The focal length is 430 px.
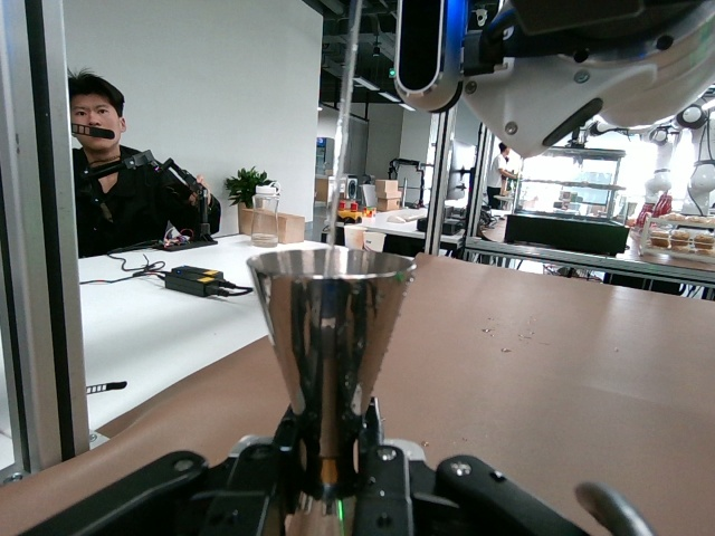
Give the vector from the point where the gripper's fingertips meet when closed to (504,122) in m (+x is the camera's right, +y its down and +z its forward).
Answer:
(0.105, -0.162, 0.121)

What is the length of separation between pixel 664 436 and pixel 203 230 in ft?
4.144

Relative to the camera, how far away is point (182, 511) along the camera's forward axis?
10.5 cm

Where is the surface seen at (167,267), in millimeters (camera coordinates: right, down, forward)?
(-478, -13, 1062)

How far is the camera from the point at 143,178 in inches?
50.55

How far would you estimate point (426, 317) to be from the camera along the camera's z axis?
823 millimetres

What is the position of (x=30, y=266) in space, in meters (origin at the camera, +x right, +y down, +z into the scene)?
(-0.231, -0.005, 0.300)

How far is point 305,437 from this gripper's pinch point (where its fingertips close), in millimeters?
40

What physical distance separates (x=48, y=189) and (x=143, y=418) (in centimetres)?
23.4

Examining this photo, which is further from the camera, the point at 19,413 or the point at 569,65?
the point at 19,413

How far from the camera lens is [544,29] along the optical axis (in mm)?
216

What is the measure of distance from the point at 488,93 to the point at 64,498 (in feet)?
1.361

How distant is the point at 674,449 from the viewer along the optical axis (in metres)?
0.458

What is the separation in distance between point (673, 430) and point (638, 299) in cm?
70.4

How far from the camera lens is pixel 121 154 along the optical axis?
4.003 ft

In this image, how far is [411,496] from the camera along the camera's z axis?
0.101 m

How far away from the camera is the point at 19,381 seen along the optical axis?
0.321m

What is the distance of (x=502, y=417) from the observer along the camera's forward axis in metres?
0.496

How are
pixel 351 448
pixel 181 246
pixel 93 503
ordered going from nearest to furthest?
pixel 93 503
pixel 351 448
pixel 181 246

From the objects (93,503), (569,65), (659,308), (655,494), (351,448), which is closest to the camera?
(93,503)

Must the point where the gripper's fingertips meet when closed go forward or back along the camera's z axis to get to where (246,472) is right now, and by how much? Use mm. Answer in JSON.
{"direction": "back", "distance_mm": 57}

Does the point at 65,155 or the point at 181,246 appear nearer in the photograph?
the point at 65,155

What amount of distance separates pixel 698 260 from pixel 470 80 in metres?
2.019

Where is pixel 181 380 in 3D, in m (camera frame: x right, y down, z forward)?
(-0.215, 0.129, 0.515)

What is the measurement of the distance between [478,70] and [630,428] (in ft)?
1.456

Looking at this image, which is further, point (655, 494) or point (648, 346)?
point (648, 346)

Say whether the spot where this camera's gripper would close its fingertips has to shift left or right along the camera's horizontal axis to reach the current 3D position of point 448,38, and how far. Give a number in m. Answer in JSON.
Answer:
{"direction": "right", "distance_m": 0.064}
